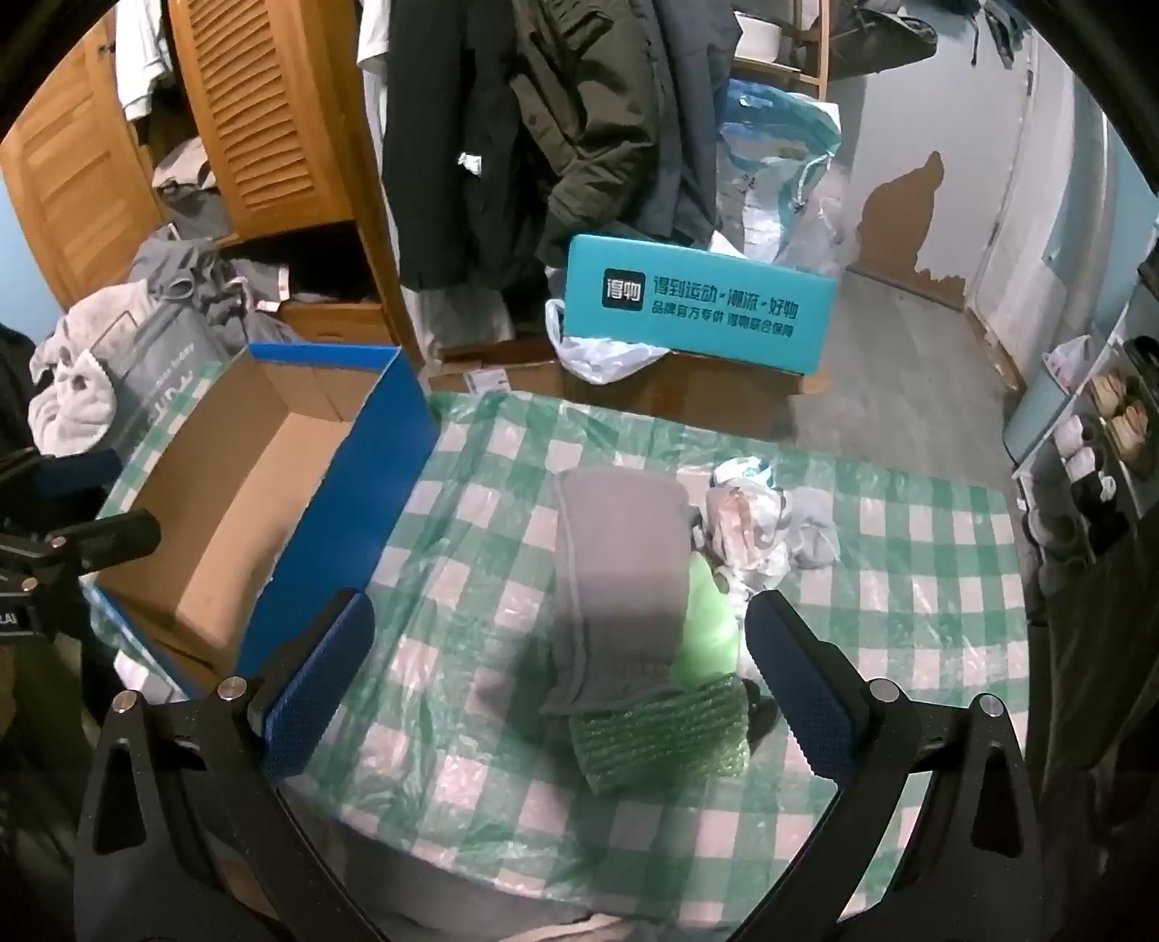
The estimated width of the grey cloth at [625, 531] is 0.090 m.
